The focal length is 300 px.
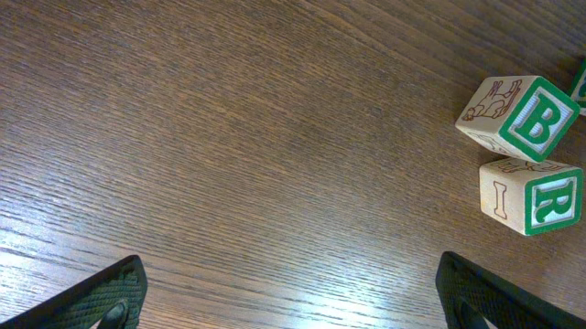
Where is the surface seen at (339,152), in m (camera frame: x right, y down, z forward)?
(0.024, -0.007, 0.158)

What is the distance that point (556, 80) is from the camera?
0.526 ft

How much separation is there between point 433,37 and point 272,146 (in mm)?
98

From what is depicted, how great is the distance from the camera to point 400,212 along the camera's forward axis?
0.559 ft

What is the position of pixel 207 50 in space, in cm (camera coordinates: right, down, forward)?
(-4.1, -5.4, 13.9)

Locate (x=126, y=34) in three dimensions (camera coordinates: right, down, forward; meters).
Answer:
(-0.076, -0.060, 0.134)

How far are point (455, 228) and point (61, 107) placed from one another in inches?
8.63

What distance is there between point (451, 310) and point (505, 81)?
11.3 cm

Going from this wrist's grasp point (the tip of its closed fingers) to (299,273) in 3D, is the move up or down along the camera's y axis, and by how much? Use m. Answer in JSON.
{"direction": "down", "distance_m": 0.029}

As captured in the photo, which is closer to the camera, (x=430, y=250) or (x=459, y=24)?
(x=459, y=24)

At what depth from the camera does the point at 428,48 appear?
0.149m

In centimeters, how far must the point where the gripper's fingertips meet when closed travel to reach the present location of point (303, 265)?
8.1

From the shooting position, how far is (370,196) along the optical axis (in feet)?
0.544

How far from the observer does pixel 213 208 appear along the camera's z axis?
0.158 metres

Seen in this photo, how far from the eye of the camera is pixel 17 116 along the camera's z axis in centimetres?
13.7

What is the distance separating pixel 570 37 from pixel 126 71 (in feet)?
0.742

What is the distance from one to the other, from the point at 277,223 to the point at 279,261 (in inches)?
0.94

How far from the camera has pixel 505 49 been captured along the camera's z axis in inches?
6.05

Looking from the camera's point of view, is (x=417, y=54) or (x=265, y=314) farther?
(x=265, y=314)

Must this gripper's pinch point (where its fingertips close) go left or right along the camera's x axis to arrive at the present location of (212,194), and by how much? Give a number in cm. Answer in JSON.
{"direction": "left", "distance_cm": 4.2}

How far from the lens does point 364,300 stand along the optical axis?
18.2 cm

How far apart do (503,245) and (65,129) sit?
0.830ft

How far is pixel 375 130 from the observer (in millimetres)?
157

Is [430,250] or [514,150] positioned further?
[430,250]

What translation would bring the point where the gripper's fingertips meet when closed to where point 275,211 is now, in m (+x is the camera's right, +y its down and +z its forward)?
(-0.010, -0.009, 0.067)
